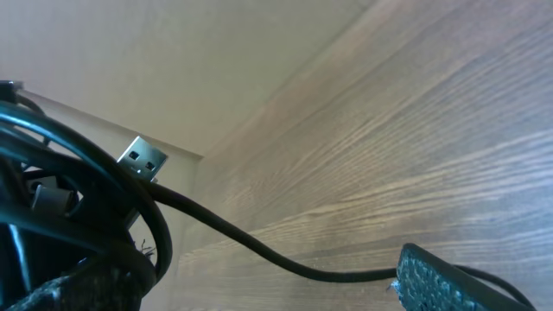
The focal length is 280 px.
How far into the scene is the point at (475, 276), counting from the camera?
[A] 40.9 centimeters [B] 27.1 centimeters [C] 61.7 centimeters
=> B
Depth reading at the point at (330, 95)?
[A] 119.0 centimeters [B] 56.1 centimeters
=> B
Depth of the point at (79, 68) from the viewer?
[A] 149.1 centimeters [B] 38.0 centimeters [C] 75.2 centimeters [D] 19.2 centimeters
=> C
How much extra depth does the point at (278, 18) have over the point at (408, 66)?
[A] 16.7 centimeters [B] 9.8 centimeters
=> A
What's the depth of the point at (367, 216) in this frame?
[A] 39.5 centimeters [B] 16.1 centimeters [C] 10.3 centimeters [D] 25.2 centimeters
=> A
How far back from the lens is the point at (467, 156)?
[A] 15.4 centimeters [B] 31.1 centimeters
=> B
Next, the distance between the point at (408, 66) and the point at (330, 95).
[A] 16.6 centimeters [B] 28.5 centimeters
=> A
